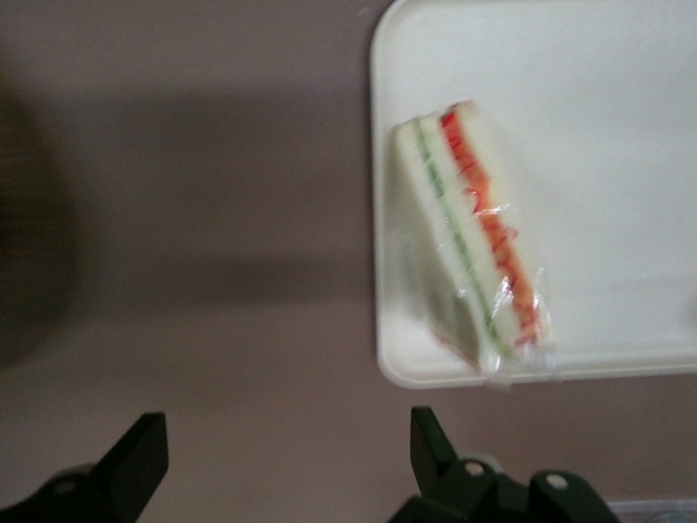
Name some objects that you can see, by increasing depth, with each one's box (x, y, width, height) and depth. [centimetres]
clear plastic object: [394, 101, 159, 280], 20.9 cm
white plastic tray: [371, 0, 326, 387], 25.7 cm
dark brown round object: [0, 81, 77, 287], 28.3 cm

